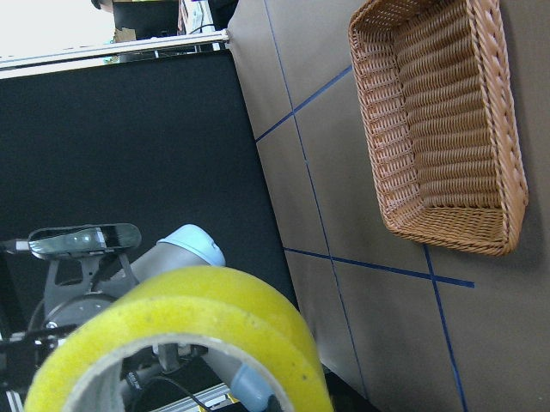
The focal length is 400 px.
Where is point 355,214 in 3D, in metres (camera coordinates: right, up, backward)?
(0.174, -0.021, -0.873)

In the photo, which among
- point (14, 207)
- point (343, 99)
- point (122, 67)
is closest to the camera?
point (343, 99)

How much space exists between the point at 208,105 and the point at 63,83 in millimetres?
466

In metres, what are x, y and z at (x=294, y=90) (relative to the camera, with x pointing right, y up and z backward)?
(0.046, 0.290, -1.007)

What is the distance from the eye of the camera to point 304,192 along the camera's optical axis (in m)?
1.120

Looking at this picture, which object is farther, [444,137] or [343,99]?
[343,99]

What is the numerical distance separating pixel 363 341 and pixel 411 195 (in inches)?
20.29

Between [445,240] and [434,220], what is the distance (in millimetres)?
66

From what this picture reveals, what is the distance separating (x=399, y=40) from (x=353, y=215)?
397 mm

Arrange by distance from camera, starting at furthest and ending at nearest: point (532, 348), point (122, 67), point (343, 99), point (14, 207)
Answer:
point (122, 67), point (14, 207), point (343, 99), point (532, 348)

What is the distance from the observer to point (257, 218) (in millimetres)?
1447

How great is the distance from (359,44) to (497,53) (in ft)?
0.721

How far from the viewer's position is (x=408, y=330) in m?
0.791

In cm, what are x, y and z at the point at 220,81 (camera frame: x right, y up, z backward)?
(-19.9, 44.2, -141.9)

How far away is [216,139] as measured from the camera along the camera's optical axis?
141.4 centimetres

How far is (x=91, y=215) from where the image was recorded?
4.255 ft

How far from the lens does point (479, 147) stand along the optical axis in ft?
1.654

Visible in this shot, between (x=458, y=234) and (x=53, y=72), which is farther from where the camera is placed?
(x=53, y=72)

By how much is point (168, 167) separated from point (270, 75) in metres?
0.490

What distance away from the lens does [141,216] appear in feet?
4.392

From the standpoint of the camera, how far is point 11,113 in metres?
1.238

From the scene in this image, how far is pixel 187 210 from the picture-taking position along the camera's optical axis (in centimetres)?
138.1

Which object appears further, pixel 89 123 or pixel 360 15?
pixel 89 123
